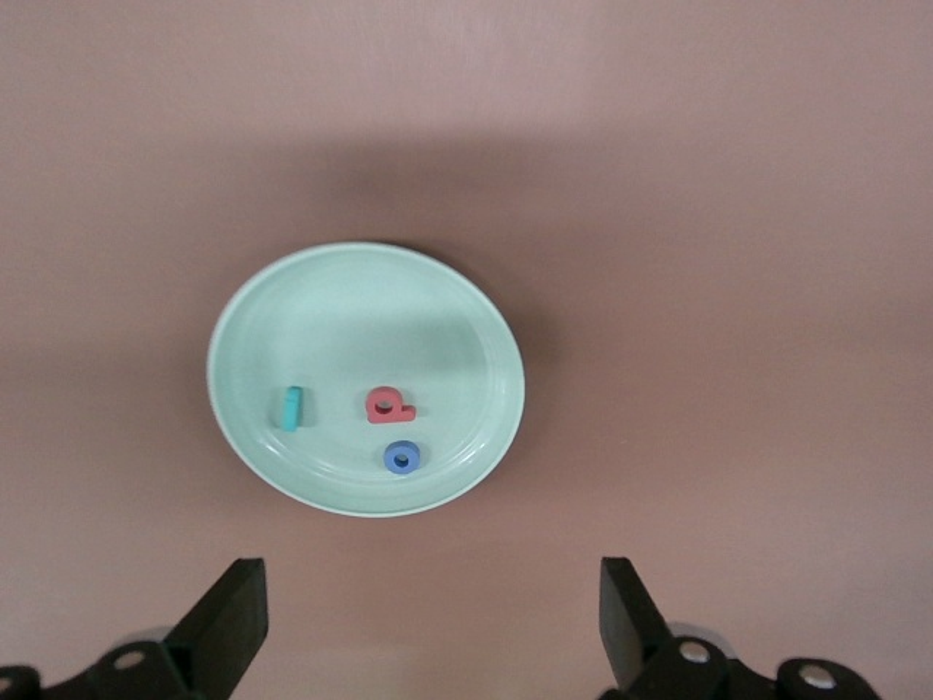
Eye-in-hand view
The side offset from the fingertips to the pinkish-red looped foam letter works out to 4.9 cm to the left.
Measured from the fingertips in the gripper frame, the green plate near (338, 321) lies 7.4 cm to the left, 6.7 cm up and 20.2 cm forward.
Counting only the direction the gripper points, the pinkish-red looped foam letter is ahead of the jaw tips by 22.2 cm.
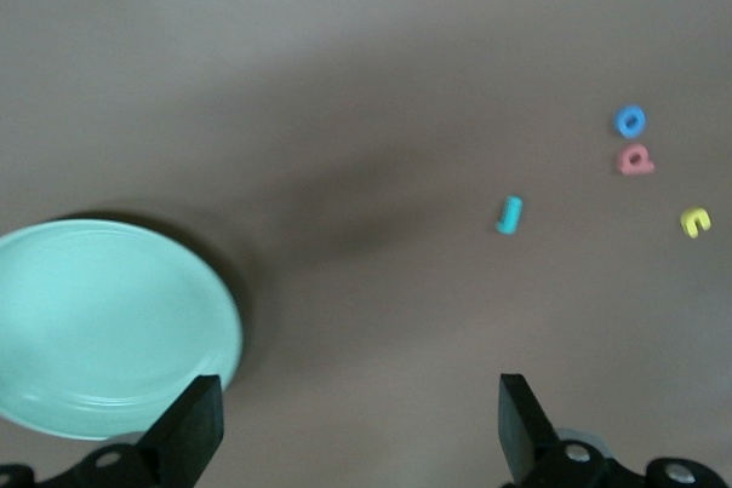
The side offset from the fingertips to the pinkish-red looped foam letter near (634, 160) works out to 22.6 cm to the right.
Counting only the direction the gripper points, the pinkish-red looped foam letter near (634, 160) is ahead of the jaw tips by 25.9 cm.
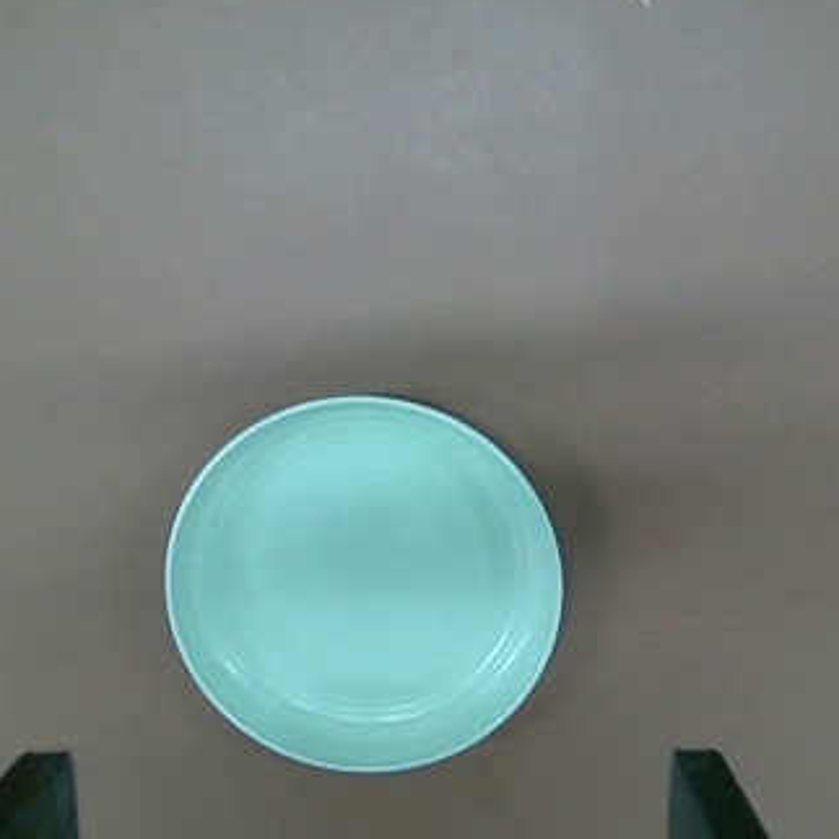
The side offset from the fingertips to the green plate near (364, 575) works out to 2.9 cm to the left.
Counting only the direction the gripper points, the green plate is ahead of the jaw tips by 35.3 cm.
